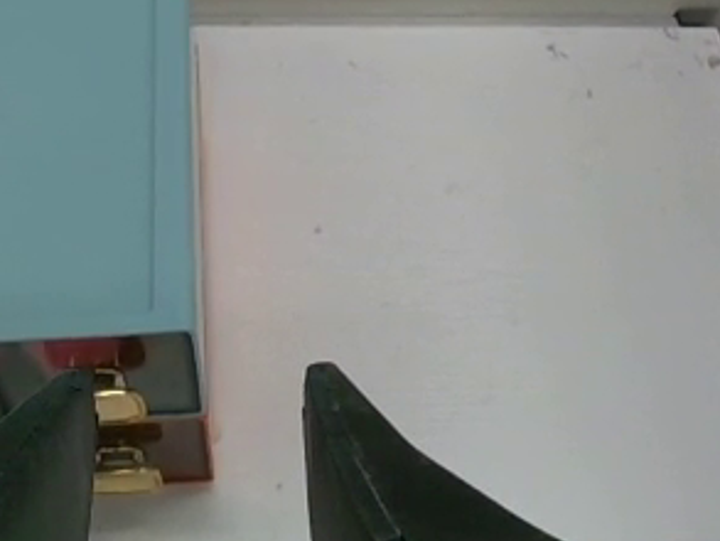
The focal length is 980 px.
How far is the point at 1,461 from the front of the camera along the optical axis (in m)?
0.099

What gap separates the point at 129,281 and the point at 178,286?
1.9 cm

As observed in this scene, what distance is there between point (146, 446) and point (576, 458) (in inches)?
8.28

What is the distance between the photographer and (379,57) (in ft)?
2.086

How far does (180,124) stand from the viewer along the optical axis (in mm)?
396

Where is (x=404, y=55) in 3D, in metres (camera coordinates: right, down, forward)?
(0.027, -0.140, 0.639)

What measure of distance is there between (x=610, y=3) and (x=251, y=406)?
386 mm

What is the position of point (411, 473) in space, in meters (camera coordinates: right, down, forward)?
(0.005, 0.021, 0.100)

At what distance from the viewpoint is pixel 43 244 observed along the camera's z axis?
14.14 inches

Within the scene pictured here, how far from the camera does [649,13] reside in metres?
0.687

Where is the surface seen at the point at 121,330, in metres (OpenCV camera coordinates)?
(-0.085, 0.022, 0.339)

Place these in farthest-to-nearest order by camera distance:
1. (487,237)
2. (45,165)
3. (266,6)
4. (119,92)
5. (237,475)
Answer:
(266,6) > (487,237) > (237,475) > (119,92) > (45,165)

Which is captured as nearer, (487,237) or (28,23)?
(28,23)

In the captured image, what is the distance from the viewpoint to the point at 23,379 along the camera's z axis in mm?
358

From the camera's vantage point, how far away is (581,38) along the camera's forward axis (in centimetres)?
65.9

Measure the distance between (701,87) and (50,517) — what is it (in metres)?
0.605

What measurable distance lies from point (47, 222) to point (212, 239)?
184mm

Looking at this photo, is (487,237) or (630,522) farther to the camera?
(487,237)

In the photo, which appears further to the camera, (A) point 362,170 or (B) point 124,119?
(A) point 362,170

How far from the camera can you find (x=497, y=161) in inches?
23.34

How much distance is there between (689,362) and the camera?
525 millimetres

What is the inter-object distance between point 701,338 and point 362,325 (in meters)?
0.177

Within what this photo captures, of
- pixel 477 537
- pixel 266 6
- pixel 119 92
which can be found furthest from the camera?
pixel 266 6
